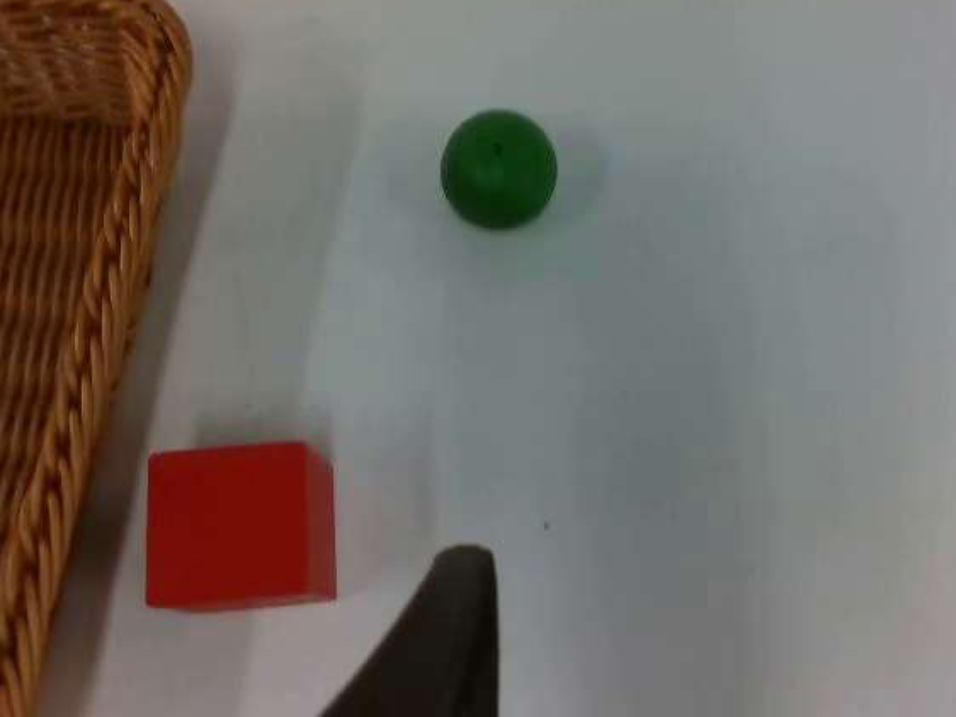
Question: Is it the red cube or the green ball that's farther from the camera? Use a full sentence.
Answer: Depth comparison of the red cube and the green ball: the farther is the green ball.

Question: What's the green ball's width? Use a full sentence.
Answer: The physical width of the green ball comes out to 4.4 cm.

